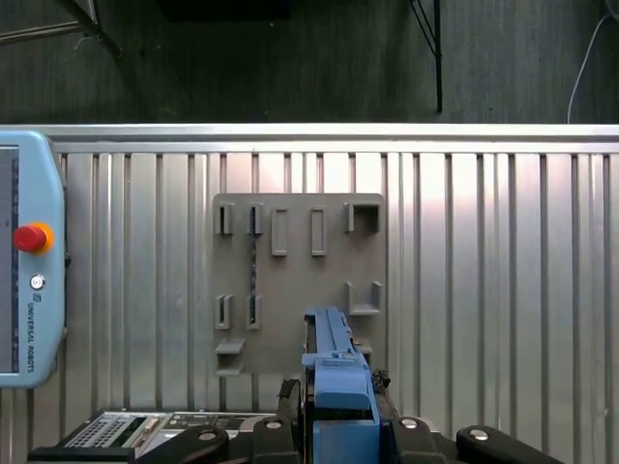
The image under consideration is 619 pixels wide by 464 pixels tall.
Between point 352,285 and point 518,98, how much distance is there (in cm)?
119.9

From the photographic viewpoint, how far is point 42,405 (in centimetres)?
46.4

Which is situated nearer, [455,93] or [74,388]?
[74,388]

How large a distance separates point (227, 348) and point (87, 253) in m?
0.212

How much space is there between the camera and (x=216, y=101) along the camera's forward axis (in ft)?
4.237

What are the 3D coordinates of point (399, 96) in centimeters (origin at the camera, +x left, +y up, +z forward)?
(-31.0, 47.8, 129.0)

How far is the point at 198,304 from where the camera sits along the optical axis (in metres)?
0.467

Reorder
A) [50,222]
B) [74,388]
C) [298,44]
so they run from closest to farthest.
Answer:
[50,222] < [74,388] < [298,44]

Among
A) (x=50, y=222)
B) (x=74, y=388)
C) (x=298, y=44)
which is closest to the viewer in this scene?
(x=50, y=222)

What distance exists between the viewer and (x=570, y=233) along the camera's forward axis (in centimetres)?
47.2

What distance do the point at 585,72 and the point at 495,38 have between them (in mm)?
333

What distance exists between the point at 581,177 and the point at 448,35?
1039 mm

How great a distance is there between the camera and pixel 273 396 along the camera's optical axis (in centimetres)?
46.6

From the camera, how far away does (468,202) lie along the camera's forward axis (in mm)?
472

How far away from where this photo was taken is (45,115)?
4.239ft

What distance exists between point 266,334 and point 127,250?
0.200 metres

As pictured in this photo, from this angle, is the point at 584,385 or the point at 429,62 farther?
the point at 429,62

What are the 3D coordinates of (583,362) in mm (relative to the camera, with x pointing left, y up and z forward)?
(-342, -155, 471)

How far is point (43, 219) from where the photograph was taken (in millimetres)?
427

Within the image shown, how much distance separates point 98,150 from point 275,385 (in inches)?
14.21

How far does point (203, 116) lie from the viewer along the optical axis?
1291 millimetres

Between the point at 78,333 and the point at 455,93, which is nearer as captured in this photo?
the point at 78,333

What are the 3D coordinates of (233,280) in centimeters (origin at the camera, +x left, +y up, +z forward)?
(8.9, -5.2, 46.0)
